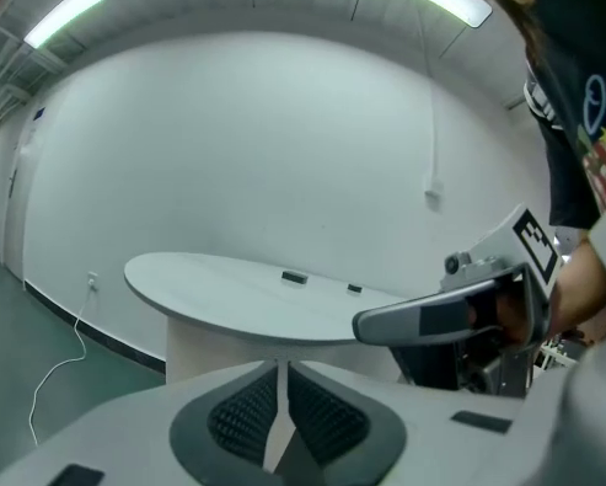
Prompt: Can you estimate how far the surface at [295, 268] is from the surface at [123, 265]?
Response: 94 centimetres

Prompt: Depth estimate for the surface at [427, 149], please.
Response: 90 centimetres or so.

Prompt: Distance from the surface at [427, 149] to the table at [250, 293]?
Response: It's about 116 centimetres.

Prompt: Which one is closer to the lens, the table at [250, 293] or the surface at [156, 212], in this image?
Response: The nearer one is the table at [250, 293].

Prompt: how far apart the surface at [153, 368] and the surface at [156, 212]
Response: That's roughly 89 centimetres.

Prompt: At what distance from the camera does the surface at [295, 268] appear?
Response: The camera is 82 centimetres from the surface at [295, 268].

